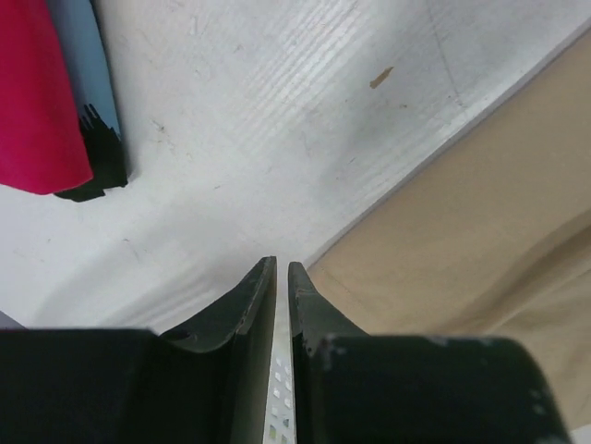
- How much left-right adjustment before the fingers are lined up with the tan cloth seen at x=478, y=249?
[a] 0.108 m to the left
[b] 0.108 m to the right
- [b]
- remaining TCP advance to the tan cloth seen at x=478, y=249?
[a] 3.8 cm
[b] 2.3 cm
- [a]
